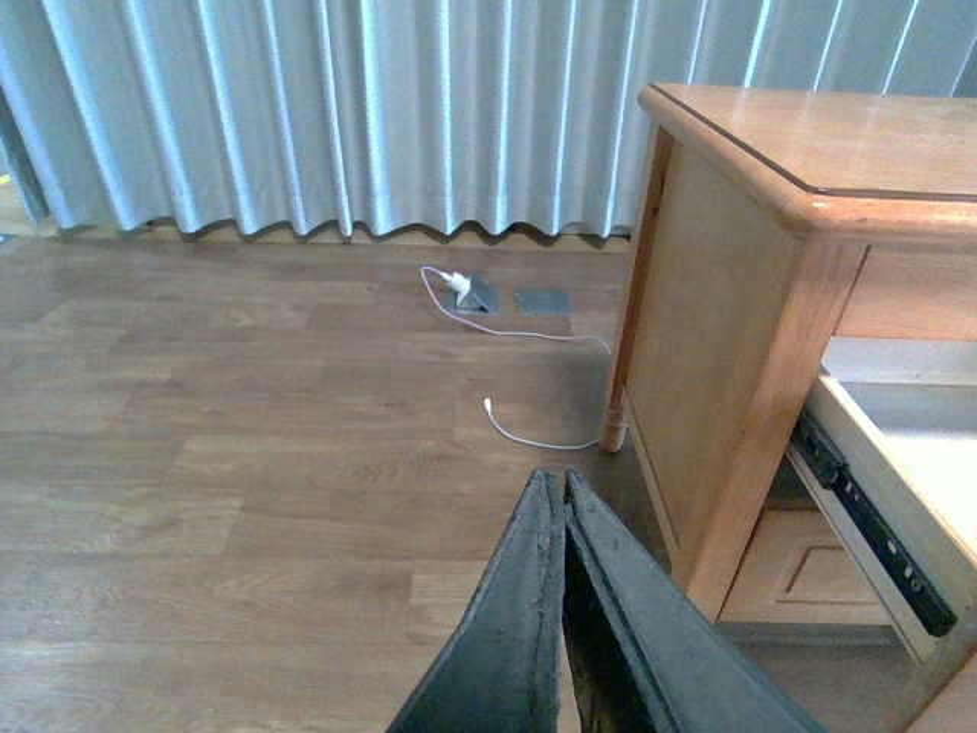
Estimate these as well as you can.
how far forward along the gripper's axis is the drawer at (901, 526) relative to the finger tips
A. 16.5cm
B. 27.4cm
C. 10.0cm
A
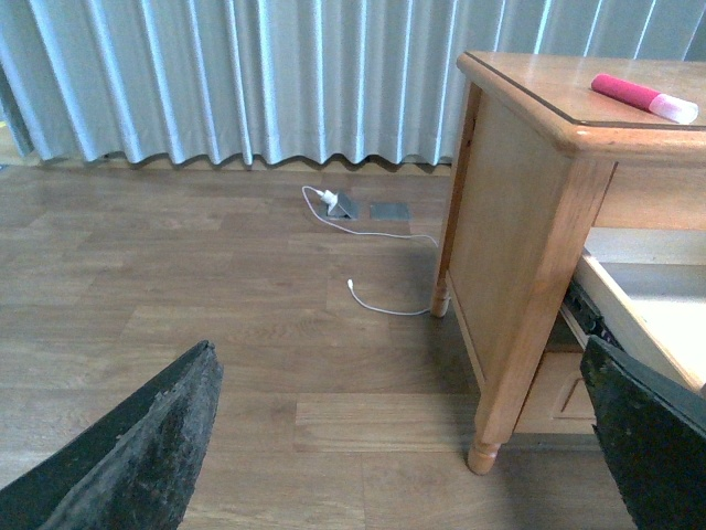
how far forward along the gripper's axis is the pink marker relative to the finger tips
A. 16.9cm
B. 49.2cm
C. 28.8cm
D. 84.0cm
C
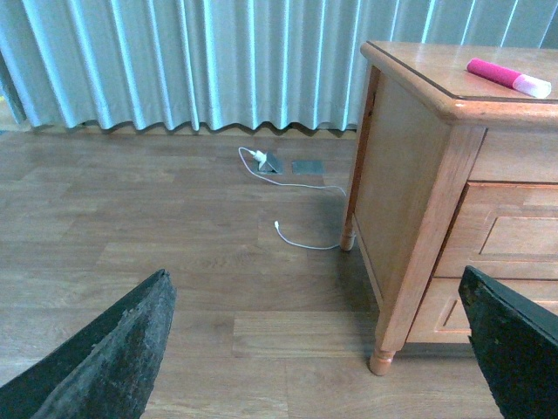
how far forward along the gripper's axis is the pink marker relative to the finger tips
A. 64.0cm
B. 31.8cm
B
